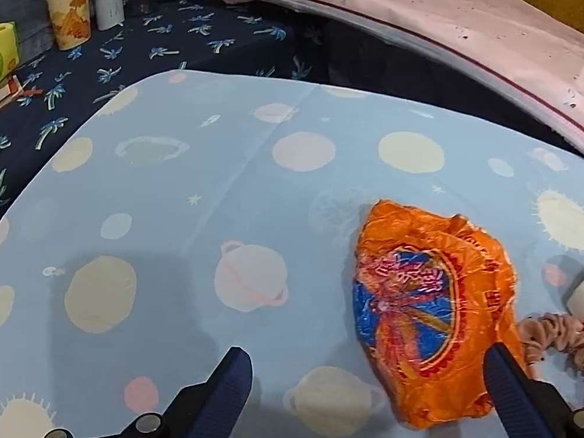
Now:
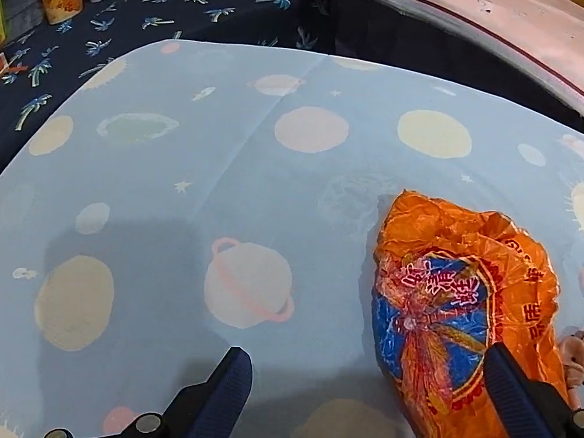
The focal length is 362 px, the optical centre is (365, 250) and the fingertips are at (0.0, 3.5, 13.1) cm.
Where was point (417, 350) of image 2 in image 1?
[390, 327]
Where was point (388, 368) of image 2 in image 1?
[364, 339]
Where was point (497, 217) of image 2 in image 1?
[457, 218]
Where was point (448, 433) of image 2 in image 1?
[413, 390]
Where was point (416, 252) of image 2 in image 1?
[388, 248]
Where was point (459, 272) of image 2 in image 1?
[424, 263]
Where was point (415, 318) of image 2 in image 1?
[388, 301]
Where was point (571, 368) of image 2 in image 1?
[530, 346]
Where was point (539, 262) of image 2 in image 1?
[496, 254]
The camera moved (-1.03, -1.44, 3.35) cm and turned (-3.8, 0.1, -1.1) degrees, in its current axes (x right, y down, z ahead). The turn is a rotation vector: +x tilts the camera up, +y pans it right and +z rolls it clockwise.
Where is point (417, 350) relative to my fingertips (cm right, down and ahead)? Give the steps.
Same point in image 1: (390, 327)
Lens distortion: small
Corrected for the turn = (390, 327) rotated by (3.8, -0.1, 1.1) degrees = (388, 303)
Disparity in y = 303 - 350 = -47 px
Pixels from centre = 303 - 250 = 53 px
Depth = (focal length * move down - pixels from centre * move ahead) / disparity = (362 * (-1.44) - 53 * 3.35) / (-47) = (-521.28 - 177.55) / (-47) = -698.83 / (-47) = 14.9 cm
Right of the camera ~ 2.2 cm
Down from the camera ~ 4.3 cm
From the fingertips = (right, down, depth) - fingertips = (2.2, 4.3, 14.9) - (0.0, 3.5, 13.1) = (2.2, 0.8, 1.8) cm
Would closing now pinch that exact spot? no
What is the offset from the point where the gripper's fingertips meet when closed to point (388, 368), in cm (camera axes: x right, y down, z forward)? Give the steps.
Same point in image 1: (364, 339)
Lens distortion: small
Corrected for the turn = (364, 339) rotated by (3.8, -0.1, 1.1) degrees = (362, 314)
Disparity in y = 314 - 368 = -54 px
Pixels from centre = 314 - 250 = 64 px
Depth = (focal length * move down - pixels from centre * move ahead) / disparity = (362 * (-1.44) - 64 * 3.35) / (-54) = (-521.28 - 214.4) / (-54) = -735.68 / (-54) = 13.6 cm
Right of the camera ~ 0.9 cm
Down from the camera ~ 4.6 cm
From the fingertips = (right, down, depth) - fingertips = (0.9, 4.6, 13.6) - (0.0, 3.5, 13.1) = (0.9, 1.1, 0.5) cm
Would closing now pinch that exact spot? maybe
